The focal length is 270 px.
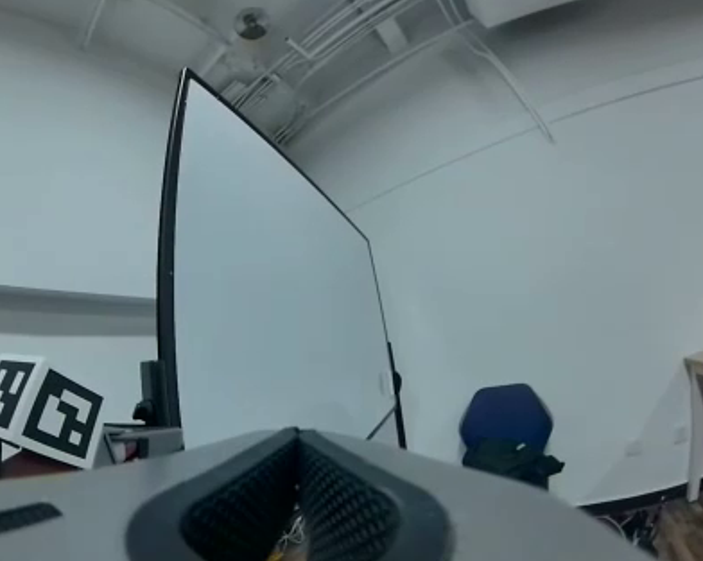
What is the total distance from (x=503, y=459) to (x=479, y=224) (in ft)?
4.005

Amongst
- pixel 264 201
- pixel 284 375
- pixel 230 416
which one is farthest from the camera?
pixel 264 201

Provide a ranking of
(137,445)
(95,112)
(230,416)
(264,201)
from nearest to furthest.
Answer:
(137,445) < (230,416) < (264,201) < (95,112)

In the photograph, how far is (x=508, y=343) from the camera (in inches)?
55.08

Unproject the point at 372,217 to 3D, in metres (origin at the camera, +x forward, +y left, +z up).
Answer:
(1.926, -0.152, 0.446)

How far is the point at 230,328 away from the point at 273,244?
0.810 feet

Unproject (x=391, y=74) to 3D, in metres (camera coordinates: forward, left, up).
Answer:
(1.954, -0.383, 1.676)

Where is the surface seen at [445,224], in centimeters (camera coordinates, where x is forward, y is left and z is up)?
(166.2, -58.4, 34.2)

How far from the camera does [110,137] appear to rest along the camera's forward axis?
3.116ft

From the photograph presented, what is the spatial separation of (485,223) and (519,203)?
0.742ft

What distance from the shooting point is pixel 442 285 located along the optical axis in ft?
5.339

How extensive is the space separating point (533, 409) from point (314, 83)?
2.785m

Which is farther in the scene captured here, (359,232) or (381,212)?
(381,212)

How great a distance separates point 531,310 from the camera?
136.5 centimetres

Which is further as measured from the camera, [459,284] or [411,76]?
[411,76]

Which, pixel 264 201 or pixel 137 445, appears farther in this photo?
pixel 264 201

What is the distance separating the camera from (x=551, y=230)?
1.355 meters

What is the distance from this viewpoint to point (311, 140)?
2305 millimetres

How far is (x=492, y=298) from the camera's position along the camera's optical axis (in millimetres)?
1476

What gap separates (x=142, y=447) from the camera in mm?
181

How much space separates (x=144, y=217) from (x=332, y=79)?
6.568 ft

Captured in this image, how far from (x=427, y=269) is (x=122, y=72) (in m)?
2.256

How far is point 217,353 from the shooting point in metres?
0.354
